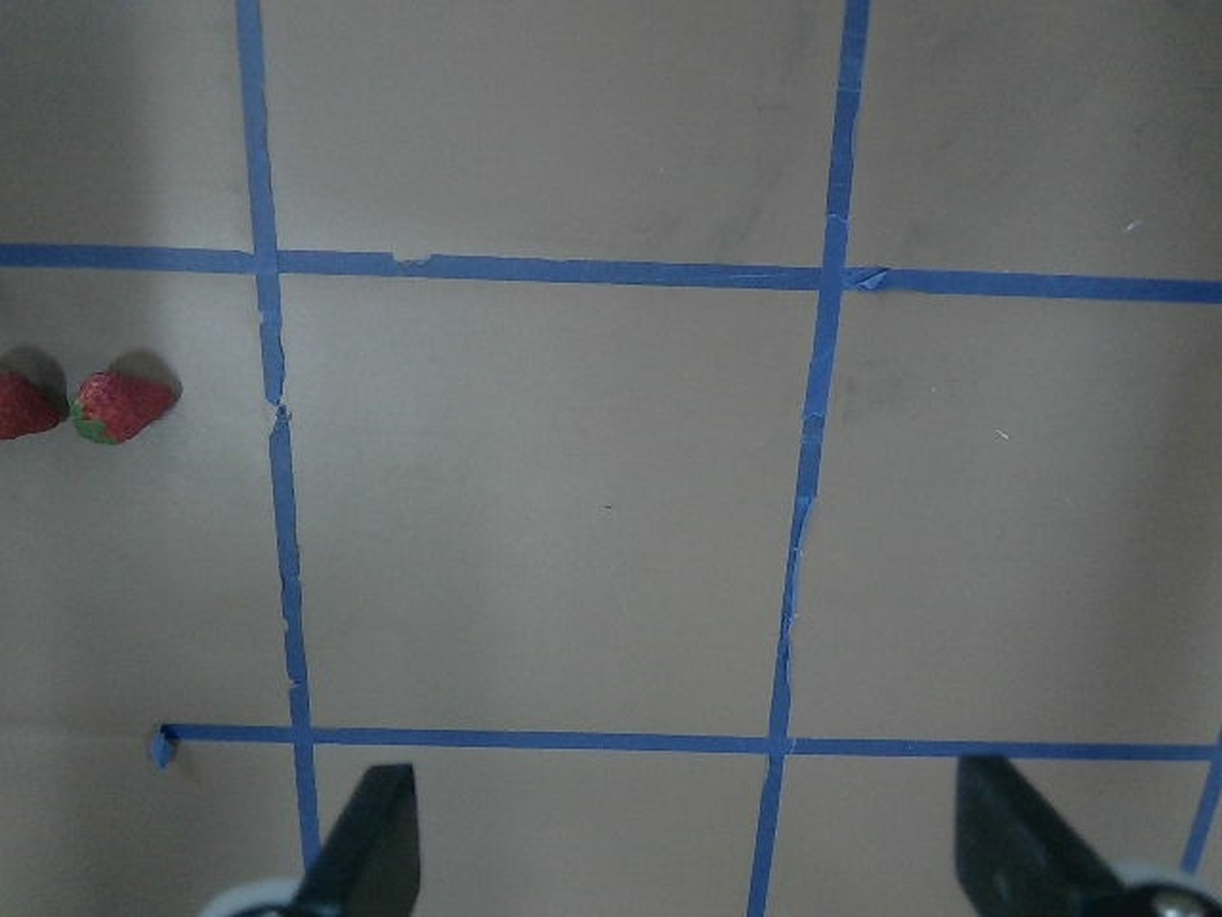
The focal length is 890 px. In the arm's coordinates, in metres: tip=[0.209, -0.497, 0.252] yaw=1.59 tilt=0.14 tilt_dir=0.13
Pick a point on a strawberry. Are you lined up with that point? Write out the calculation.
Strawberry: at (117, 405)
Spot straight below the gripper: (635, 452)
Offset right in the image ≈ -0.216 m
Offset up in the image ≈ 0.033 m
Image right, in the arm's axes = (cos(yaw), sin(yaw)) = (cos(1.59), sin(1.59)) = (-0.019, 1.000)
Image up, in the arm's axes = (-sin(yaw), cos(yaw)) = (-1.000, -0.019)
Move = offset right * image right + offset up * image up = -0.216 * (-0.019, 1.000) + 0.033 * (-1.000, -0.019) = (-0.029, -0.217) m
Goal = tip + move = (0.209, -0.497) + (-0.029, -0.217) = (0.180, -0.714) m
Length of the move = sqrt((-0.029)^2 + (-0.217)^2) = 0.219 m
Lined up (within 0.02 m)? 0.219 >= 0.02, so no
